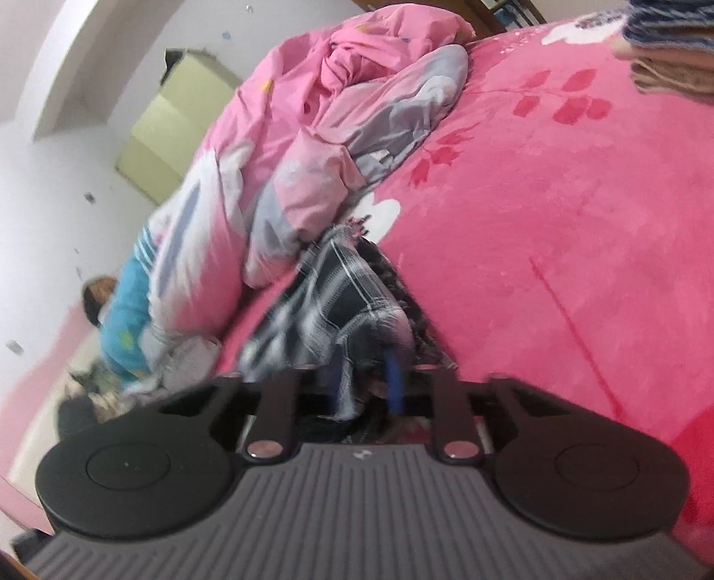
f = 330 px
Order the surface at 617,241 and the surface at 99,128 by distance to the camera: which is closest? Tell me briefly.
The surface at 617,241 is closest.
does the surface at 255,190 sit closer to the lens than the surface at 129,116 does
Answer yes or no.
yes
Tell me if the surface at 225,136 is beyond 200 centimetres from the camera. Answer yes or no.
no
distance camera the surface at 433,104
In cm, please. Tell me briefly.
Looks like 48.9 centimetres.
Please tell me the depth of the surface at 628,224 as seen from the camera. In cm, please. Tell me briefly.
It's 13.9 centimetres away.
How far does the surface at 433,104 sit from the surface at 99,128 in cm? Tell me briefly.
Somewhere around 305.4 centimetres.
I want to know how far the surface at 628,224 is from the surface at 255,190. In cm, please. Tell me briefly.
Straight line: 63.2 centimetres.
